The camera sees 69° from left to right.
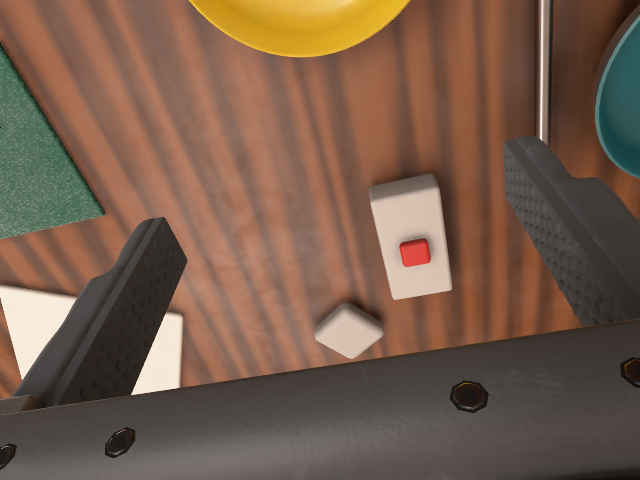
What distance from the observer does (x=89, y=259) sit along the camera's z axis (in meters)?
0.484

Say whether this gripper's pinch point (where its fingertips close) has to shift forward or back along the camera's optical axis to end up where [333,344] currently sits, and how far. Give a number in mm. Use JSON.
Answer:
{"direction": "forward", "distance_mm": 362}

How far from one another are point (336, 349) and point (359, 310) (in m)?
0.056

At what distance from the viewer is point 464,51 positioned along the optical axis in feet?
1.164

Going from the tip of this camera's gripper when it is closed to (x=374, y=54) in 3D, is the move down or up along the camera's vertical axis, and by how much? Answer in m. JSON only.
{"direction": "up", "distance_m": 0.132}

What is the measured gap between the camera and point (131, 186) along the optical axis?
16.99 inches

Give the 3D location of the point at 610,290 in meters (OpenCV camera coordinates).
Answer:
(0.053, 0.009, 0.085)

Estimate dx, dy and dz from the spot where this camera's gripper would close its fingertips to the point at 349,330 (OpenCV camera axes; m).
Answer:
(0.028, 0.109, 0.348)

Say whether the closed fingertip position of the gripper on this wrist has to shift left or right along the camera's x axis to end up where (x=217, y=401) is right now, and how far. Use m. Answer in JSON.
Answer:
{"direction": "left", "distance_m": 0.019}

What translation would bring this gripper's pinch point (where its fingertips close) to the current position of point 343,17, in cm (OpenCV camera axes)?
(1.3, -14.4, 17.0)

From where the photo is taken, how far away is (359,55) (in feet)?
1.177

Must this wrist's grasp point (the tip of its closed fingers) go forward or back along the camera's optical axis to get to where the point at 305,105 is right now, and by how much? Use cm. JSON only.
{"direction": "forward", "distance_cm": 22.9}

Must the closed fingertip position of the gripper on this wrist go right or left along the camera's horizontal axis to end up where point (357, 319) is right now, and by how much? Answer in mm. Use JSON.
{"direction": "right", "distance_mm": 37}

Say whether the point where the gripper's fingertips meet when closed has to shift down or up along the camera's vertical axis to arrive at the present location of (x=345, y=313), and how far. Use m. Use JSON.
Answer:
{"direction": "down", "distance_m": 0.089}

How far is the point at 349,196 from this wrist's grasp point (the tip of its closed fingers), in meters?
0.280

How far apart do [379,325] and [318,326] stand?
0.068m

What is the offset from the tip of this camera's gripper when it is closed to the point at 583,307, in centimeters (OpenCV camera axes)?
(5.3, 2.6, -5.4)

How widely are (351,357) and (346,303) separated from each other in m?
0.072

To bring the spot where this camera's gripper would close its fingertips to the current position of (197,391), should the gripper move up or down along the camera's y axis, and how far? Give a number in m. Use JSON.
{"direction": "down", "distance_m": 0.035}

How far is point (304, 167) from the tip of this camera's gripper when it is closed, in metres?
0.267
